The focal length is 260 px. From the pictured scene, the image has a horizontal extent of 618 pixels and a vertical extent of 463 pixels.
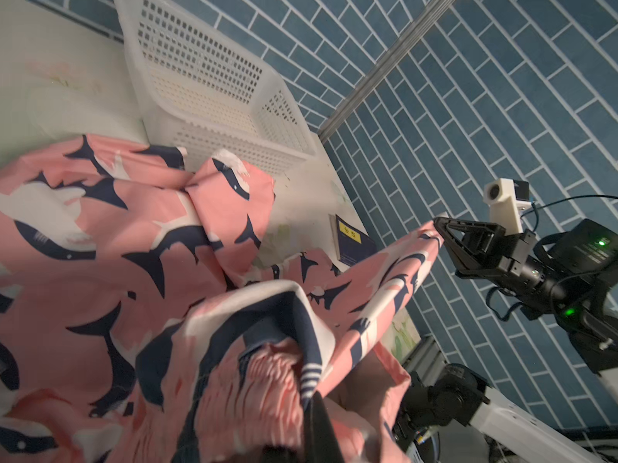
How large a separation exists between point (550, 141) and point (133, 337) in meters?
0.857

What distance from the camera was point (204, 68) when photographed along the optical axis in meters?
0.548

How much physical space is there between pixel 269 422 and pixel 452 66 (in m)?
0.889

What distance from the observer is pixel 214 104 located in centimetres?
56.2

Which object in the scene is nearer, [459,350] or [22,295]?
[22,295]

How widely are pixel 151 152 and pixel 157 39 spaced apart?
0.889ft

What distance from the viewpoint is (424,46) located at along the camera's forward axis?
0.757 m

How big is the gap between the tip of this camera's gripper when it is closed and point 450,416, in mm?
474

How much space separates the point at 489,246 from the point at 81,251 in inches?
18.64

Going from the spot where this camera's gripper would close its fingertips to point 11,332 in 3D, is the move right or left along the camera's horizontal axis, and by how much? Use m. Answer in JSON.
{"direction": "left", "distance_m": 0.230}

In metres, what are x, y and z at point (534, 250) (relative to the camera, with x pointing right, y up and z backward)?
(0.312, -0.025, -0.365)

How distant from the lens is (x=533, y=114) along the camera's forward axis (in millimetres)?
628

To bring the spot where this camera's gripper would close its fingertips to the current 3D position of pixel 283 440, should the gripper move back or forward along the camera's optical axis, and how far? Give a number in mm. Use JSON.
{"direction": "back", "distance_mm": 28}

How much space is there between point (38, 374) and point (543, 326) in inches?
34.11

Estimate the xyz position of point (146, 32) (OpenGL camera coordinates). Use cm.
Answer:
(-28.7, 32.8, -46.2)

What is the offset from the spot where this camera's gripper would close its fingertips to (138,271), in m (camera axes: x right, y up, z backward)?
(-0.179, 0.014, -0.175)

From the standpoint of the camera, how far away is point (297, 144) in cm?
58.0

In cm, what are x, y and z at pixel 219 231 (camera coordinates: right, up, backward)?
(-11.9, -0.1, -33.8)

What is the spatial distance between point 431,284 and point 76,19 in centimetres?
92.0

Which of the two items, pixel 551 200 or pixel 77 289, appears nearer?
pixel 77 289

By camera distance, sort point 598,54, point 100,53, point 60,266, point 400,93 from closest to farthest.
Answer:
point 60,266
point 100,53
point 598,54
point 400,93

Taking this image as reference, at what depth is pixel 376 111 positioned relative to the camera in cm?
84.1

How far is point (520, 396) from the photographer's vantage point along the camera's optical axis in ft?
2.087

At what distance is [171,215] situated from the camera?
1.014 ft

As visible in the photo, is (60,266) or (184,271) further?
(184,271)

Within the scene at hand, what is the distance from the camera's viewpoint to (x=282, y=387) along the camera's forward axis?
0.248ft

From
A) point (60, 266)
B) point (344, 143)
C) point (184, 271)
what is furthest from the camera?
point (344, 143)
